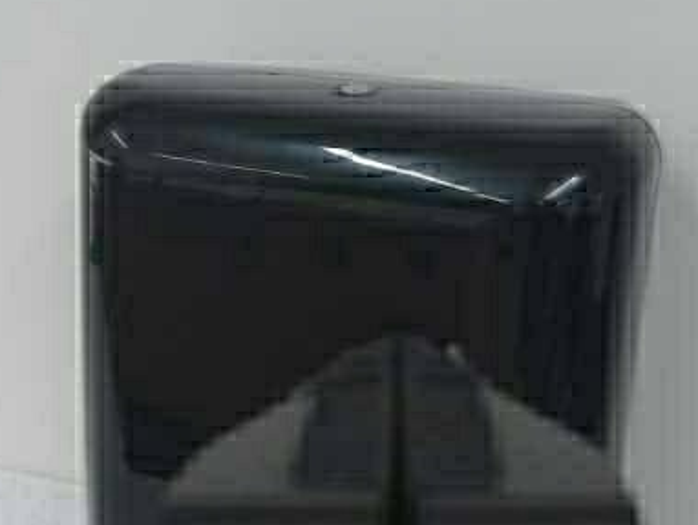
point x=613, y=306 depth value: 594 mm
point x=611, y=414 observed depth: 614 mm
sensor-to-point x=2, y=487 distance: 919 mm
the black towel dispenser at x=357, y=277 → point x=613, y=306 length: 128 mm
depth order the black towel dispenser at x=357, y=277 vs point x=234, y=64 - farther: point x=234, y=64
distance to point x=645, y=57 minus distance to point x=475, y=196: 112 mm
distance camera to point x=21, y=174: 847 mm
range point x=611, y=414 to point x=645, y=57: 214 mm
